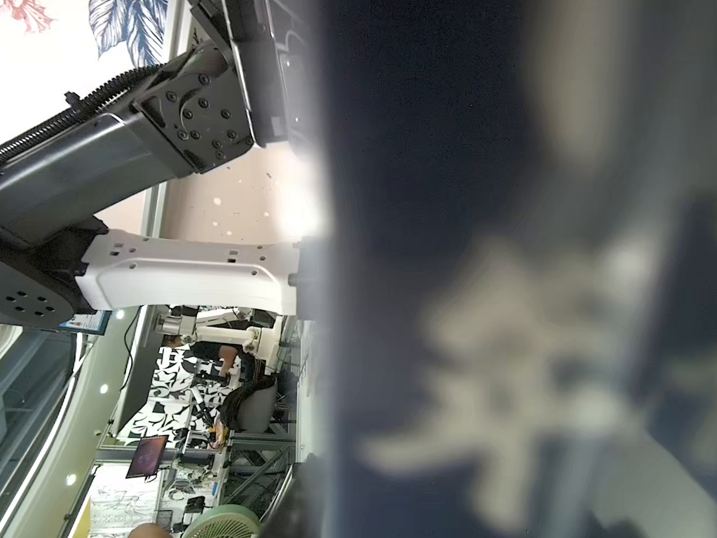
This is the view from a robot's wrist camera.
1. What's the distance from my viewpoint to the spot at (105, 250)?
The depth is 36.9 cm.
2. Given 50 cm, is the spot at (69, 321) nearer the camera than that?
Yes
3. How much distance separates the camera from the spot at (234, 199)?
Close to 70.0 cm.
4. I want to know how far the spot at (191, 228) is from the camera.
Roughly 72.0 cm from the viewpoint.
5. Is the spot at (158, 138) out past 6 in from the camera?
Yes
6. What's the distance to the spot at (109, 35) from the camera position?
Around 55.5 cm.
